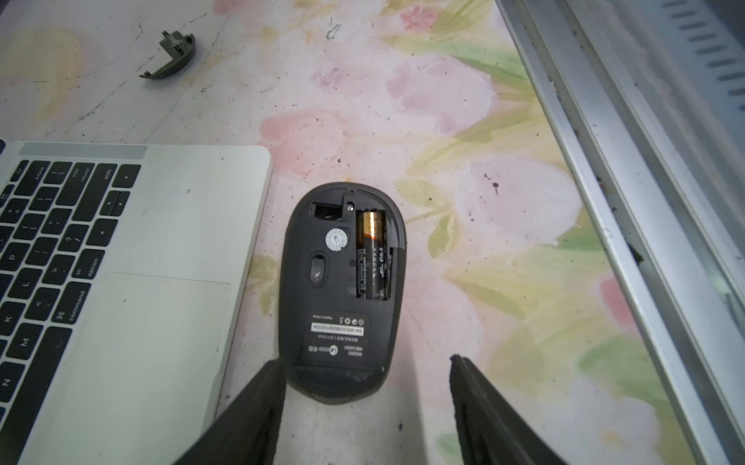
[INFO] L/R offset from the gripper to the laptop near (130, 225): Left by 0.149 metres
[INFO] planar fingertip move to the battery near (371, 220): Right by 0.002 metres, up by 0.032 metres
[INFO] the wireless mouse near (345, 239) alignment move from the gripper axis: Left by 0.011 metres, up by 0.027 metres
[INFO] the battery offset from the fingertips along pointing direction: 0.055 metres
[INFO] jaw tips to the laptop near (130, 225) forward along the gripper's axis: 0.084 metres
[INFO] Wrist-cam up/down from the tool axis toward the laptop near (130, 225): Up
